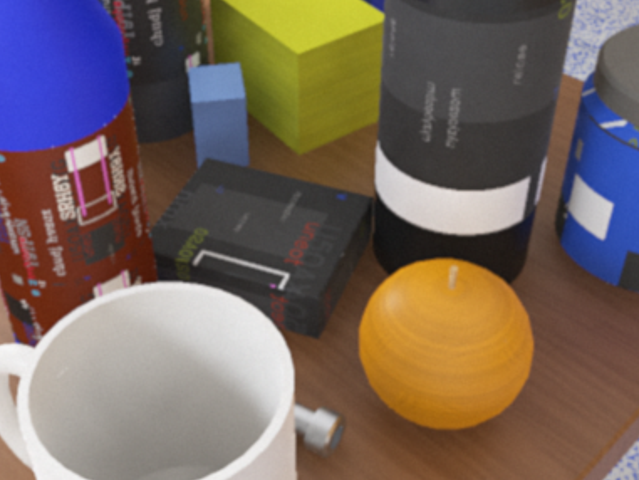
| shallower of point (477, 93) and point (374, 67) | point (477, 93) |
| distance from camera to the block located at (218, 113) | 510 millimetres |
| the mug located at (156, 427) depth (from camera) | 365 millimetres |
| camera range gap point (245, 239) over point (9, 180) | 109 millimetres |
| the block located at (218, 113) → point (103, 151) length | 168 millimetres |
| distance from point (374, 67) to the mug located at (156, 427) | 261 millimetres |
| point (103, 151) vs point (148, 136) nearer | point (103, 151) |
